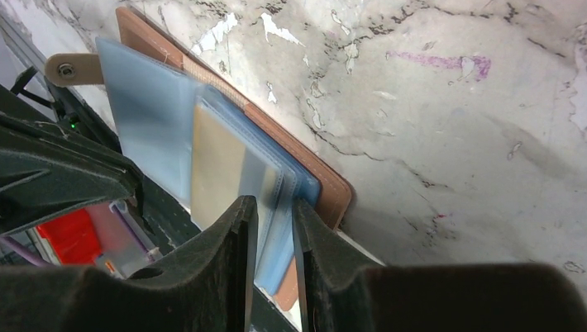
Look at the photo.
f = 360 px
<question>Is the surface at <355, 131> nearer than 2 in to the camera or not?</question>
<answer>no</answer>
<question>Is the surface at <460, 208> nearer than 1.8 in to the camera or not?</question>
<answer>no</answer>
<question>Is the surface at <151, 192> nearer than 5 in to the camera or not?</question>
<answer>no</answer>
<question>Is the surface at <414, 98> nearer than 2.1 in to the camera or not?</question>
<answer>no</answer>
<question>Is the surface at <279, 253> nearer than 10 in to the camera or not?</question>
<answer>yes</answer>
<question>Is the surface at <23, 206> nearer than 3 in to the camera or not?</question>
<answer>no</answer>
